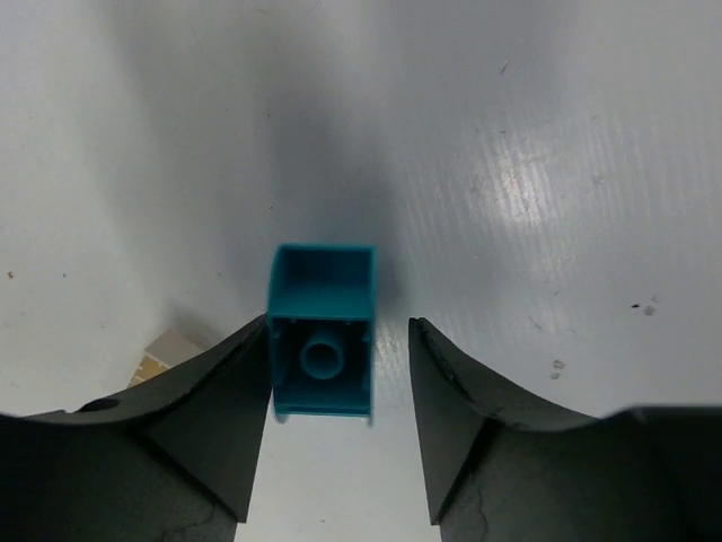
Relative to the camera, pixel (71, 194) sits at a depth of 16.5 cm.
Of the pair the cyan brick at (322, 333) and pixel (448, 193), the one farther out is pixel (448, 193).
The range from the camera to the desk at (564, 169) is 15.1 cm.
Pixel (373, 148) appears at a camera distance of 15.3 cm.
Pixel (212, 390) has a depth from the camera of 9.3 cm.
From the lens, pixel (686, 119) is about 14.4 cm away.
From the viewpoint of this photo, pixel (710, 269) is 15.9 cm away.
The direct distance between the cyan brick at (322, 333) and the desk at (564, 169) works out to 10.0 cm.
